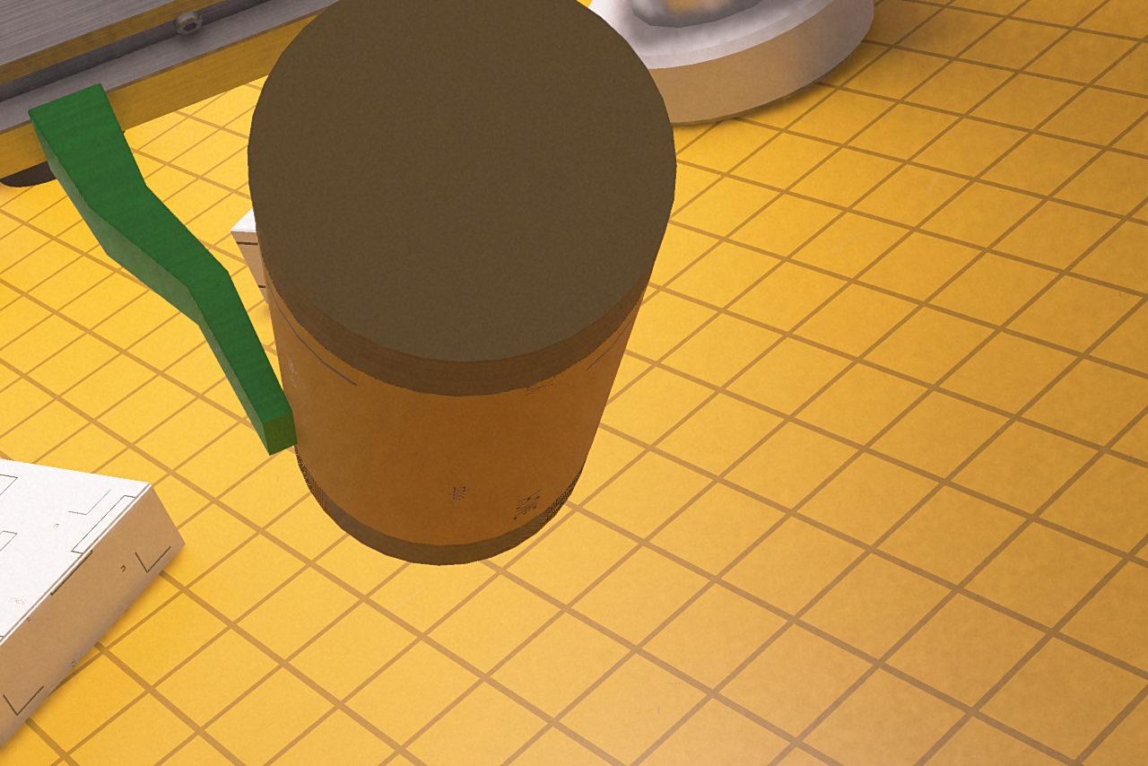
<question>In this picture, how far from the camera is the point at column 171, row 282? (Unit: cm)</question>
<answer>34.0cm.</answer>
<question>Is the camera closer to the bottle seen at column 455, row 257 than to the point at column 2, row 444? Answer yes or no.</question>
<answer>Yes.</answer>
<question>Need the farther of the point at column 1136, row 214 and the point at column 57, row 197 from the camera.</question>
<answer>The point at column 57, row 197.</answer>
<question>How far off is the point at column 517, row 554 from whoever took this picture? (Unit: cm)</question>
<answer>65.7cm.</answer>
